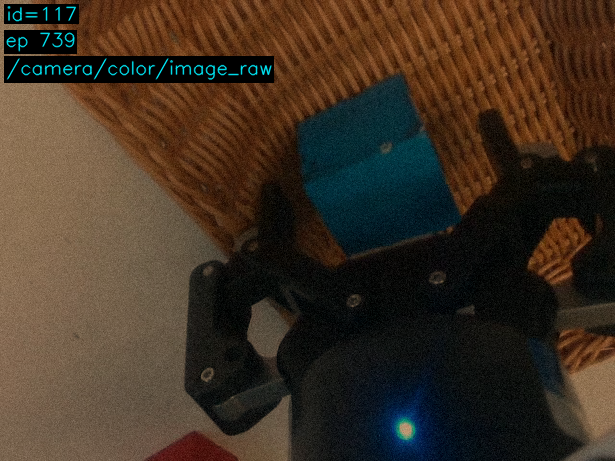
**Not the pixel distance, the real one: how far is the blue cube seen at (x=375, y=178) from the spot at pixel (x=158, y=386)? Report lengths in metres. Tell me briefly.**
Just about 0.233 meters.

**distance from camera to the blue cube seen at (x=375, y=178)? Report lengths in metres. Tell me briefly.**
Approximately 0.220 meters.

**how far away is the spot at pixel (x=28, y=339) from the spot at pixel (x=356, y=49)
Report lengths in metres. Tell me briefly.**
About 0.247 meters.

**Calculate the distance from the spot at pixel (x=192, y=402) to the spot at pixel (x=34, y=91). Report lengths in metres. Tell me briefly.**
approx 0.227 meters

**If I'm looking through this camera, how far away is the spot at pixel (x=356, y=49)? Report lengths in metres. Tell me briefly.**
0.243 meters or so.

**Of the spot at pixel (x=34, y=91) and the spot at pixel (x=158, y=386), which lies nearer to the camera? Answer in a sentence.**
Pretty sure it's the spot at pixel (x=34, y=91).

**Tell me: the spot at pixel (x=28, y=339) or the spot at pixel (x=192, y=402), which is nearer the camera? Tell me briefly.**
Going with the spot at pixel (x=28, y=339).

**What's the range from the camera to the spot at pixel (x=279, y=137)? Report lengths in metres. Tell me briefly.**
About 0.265 meters from the camera.

